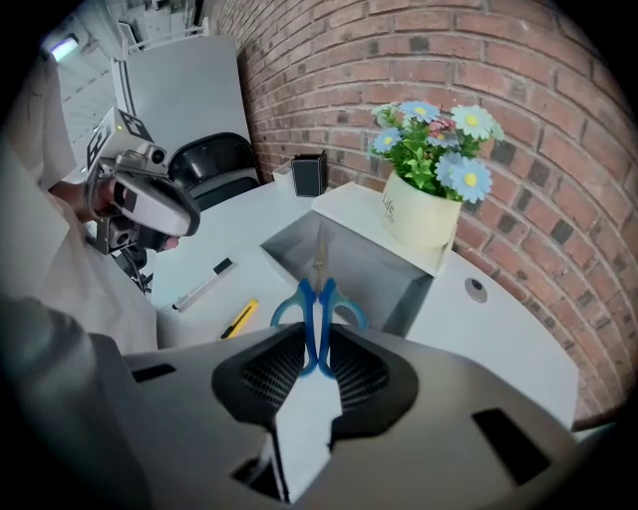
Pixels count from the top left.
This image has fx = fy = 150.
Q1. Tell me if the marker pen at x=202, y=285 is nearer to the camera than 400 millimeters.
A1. yes

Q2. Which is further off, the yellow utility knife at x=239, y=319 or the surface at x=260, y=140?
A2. the surface at x=260, y=140

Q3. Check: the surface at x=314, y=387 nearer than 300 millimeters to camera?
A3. yes

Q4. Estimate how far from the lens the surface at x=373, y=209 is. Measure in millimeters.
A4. about 265 millimeters

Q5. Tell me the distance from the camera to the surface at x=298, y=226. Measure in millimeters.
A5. about 274 millimeters

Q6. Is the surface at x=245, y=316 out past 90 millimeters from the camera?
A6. yes

